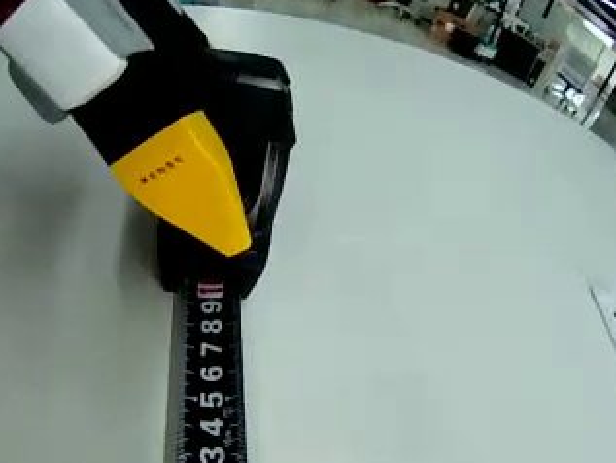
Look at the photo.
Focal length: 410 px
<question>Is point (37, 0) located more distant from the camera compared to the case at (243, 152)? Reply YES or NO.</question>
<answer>NO</answer>
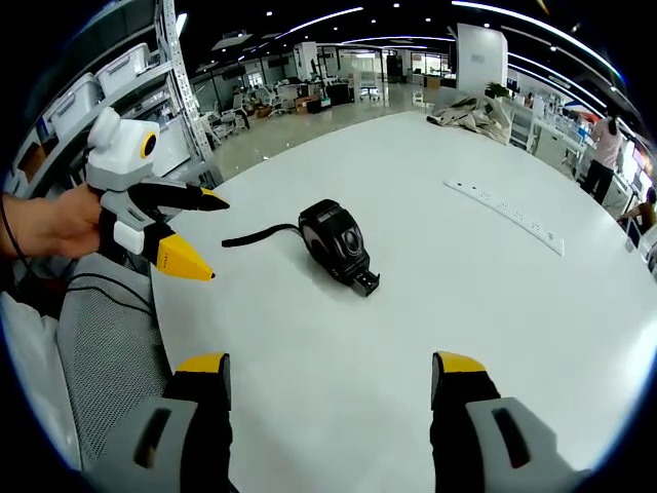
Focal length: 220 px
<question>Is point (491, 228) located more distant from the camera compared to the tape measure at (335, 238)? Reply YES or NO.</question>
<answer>YES</answer>
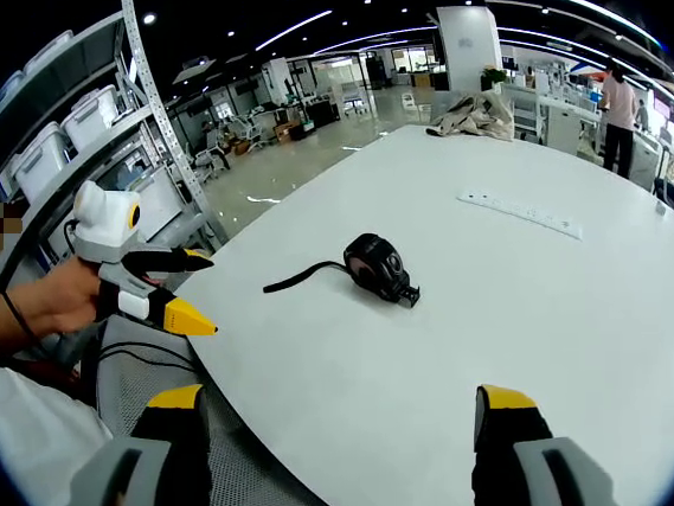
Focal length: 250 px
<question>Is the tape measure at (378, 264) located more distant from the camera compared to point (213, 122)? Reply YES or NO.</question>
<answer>NO</answer>
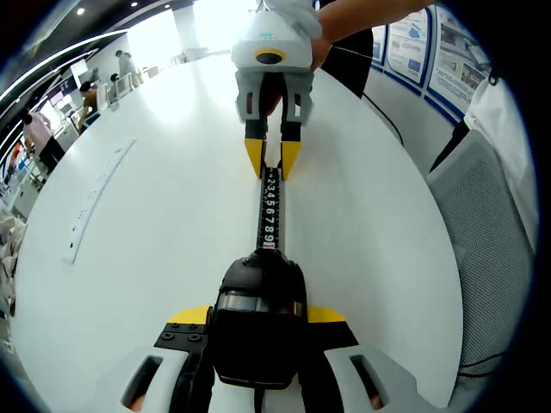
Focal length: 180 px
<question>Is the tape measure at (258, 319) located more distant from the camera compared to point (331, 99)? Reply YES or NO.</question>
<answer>NO</answer>
